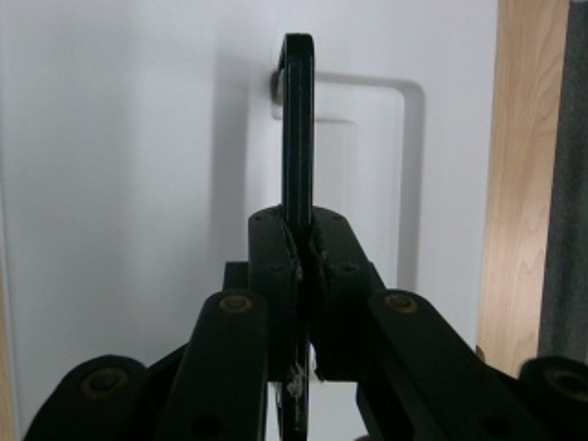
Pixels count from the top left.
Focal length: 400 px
**How far is the point at (56, 405) from where the picture was taken in millimetres?**
50mm

**please estimate depth for the point at (574, 157)
In millimetres, please.**
1222mm

**Next: the white lid at pixel (129, 184) or the point at (473, 204), which is closer to the camera?**
the white lid at pixel (129, 184)

**Estimate how far from the lens the point at (552, 346) is. In millimetres, please.**
1264mm

**What's the extra depth of the point at (486, 302) beyond the point at (166, 59) in millimetres?**
110mm

